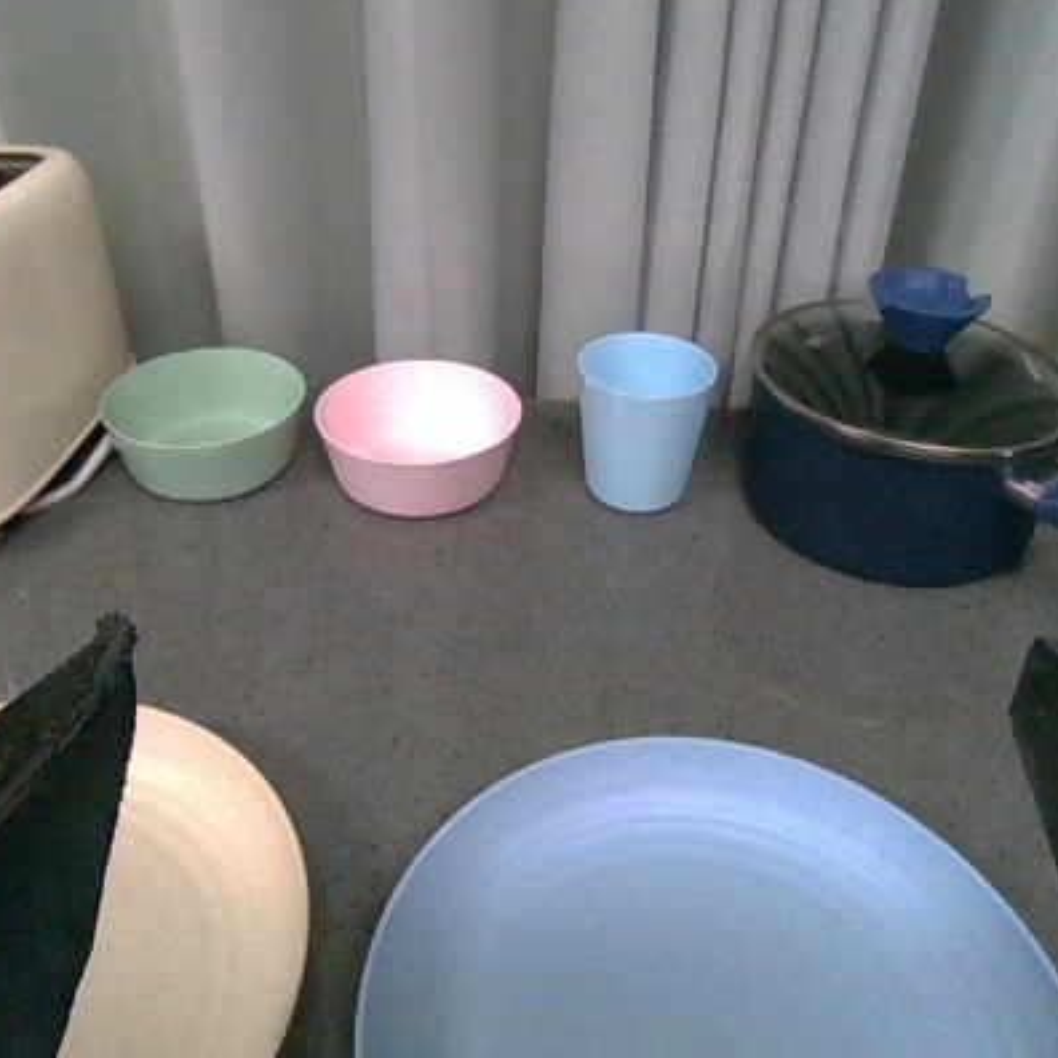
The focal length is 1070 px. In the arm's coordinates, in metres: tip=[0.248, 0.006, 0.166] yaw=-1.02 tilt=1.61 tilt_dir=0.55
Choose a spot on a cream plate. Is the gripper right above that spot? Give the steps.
Cream plate: pixel (199, 872)
Going straight down, the gripper lands: below the image
Error right in the image ≈ -0.118 m
Error up in the image ≈ 0.189 m
Image right, in the arm's axes = (cos(yaw), sin(yaw)) = (cos(-1.02), sin(-1.02)) = (0.523, -0.852)
Image up, in the arm's axes = (-sin(yaw), cos(yaw)) = (0.852, 0.523)
Move = error right * image right + error up * image up = -0.118 * (0.523, -0.852) + 0.189 * (0.852, 0.523) = (0.099, 0.199) m
Target = tip + move = (0.248, 0.006) + (0.099, 0.199) = (0.347, 0.205) m
Length of the move = sqrt(0.099^2 + 0.199^2) = 0.222 m
Lined up (within 0.02 m)? 0.222 >= 0.02, so no
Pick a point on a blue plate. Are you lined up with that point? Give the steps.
Blue plate: pixel (720, 928)
Going straight down, the gripper lands: below the image
Error right in the image ≈ 0.070 m
Error up in the image ≈ 0.172 m
Image right, in the arm's axes = (cos(yaw), sin(yaw)) = (cos(-1.02), sin(-1.02)) = (0.523, -0.852)
Image up, in the arm's axes = (-sin(yaw), cos(yaw)) = (0.852, 0.523)
Move = error right * image right + error up * image up = 0.070 * (0.523, -0.852) + 0.172 * (0.852, 0.523) = (0.183, 0.030) m
Target = tip + move = (0.248, 0.006) + (0.183, 0.030) = (0.431, 0.036) m
Length of the move = sqrt(0.183^2 + 0.030^2) = 0.185 m
Lined up (within 0.02 m)? 0.185 >= 0.02, so no
